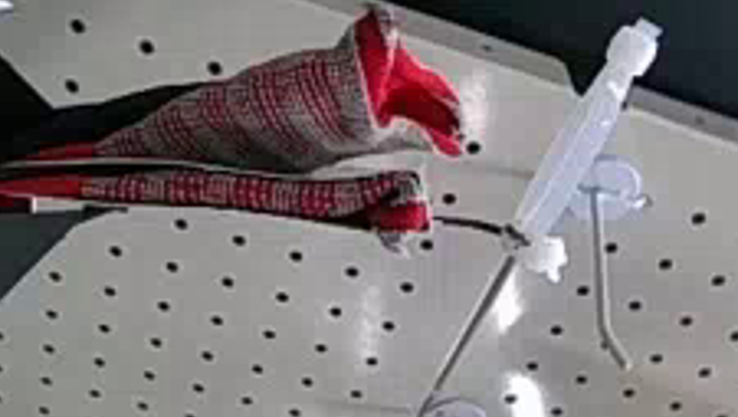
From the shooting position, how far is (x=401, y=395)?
16.15 inches

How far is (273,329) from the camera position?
0.384 m

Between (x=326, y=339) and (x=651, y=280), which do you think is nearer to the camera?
(x=651, y=280)

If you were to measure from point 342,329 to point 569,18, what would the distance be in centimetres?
19.4

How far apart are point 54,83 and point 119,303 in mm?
129

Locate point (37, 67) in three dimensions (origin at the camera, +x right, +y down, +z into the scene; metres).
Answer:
(-0.142, -0.061, 0.301)

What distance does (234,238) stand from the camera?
1.146 feet

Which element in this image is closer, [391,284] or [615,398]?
[391,284]

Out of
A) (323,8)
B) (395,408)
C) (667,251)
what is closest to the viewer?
(323,8)

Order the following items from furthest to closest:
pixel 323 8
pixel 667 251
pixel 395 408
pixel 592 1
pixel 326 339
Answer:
pixel 395 408 → pixel 326 339 → pixel 667 251 → pixel 592 1 → pixel 323 8

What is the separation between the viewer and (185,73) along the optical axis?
299 mm

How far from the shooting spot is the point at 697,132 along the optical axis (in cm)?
30.5

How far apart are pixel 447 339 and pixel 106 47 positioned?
222mm

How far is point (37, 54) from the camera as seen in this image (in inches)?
11.72

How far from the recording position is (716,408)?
0.400 meters

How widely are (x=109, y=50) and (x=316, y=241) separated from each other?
0.128m

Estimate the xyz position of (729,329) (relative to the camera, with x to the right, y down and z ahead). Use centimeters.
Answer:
(18.6, 6.2, 36.7)

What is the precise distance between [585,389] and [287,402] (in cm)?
17.0

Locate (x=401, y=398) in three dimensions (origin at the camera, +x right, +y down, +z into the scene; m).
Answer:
(0.019, 0.109, 0.412)

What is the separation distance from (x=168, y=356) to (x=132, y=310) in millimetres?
37

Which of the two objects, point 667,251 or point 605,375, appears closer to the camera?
point 667,251

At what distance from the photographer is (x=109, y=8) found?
28.4 centimetres

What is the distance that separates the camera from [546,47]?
12.56 inches
